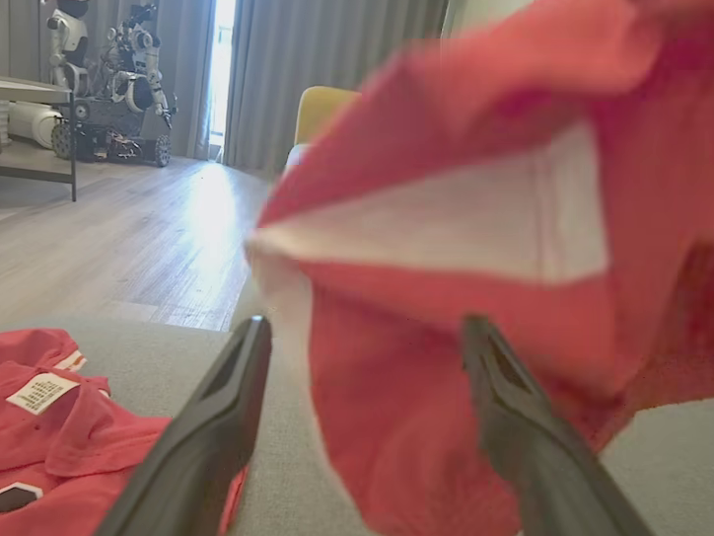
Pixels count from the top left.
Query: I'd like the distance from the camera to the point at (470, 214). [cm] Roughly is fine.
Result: 12 cm.
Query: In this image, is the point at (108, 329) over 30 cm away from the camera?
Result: Yep.
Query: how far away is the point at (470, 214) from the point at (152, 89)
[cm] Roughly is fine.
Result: 353 cm
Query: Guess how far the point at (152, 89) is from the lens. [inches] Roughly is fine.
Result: Its depth is about 125 in.
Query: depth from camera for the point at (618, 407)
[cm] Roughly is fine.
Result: Its depth is about 12 cm.
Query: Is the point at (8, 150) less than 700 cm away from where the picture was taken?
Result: Yep.
